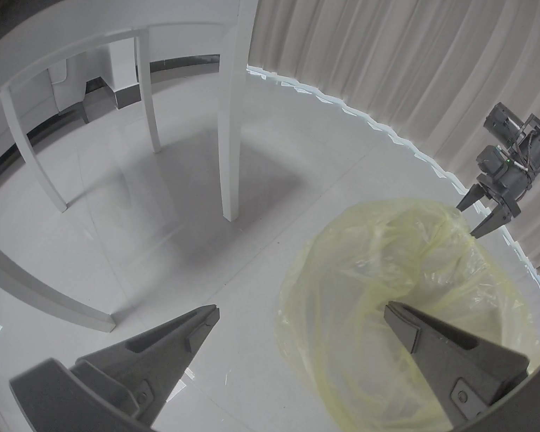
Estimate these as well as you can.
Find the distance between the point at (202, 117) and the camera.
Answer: Measured from the camera, the point at (202, 117) is 27.8 in away.
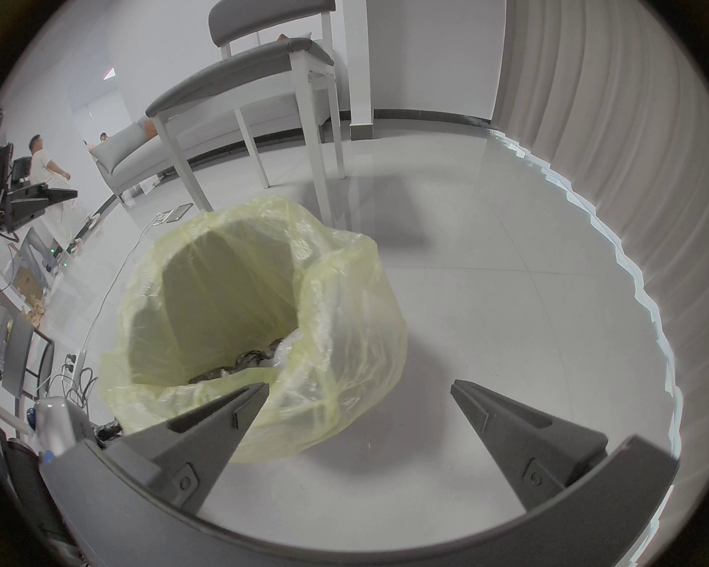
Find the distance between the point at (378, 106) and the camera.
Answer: Measured from the camera, the point at (378, 106) is 55.1 in away.
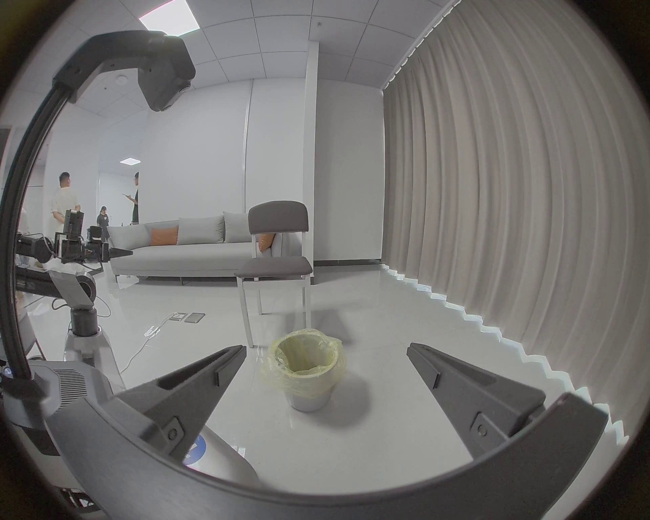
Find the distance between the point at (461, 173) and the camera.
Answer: Measured from the camera, the point at (461, 173) is 42.7 in away.
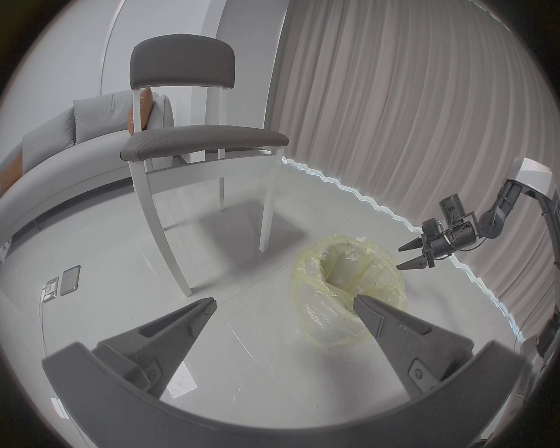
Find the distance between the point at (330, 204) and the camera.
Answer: Measured from the camera, the point at (330, 204) is 43.6 in away.
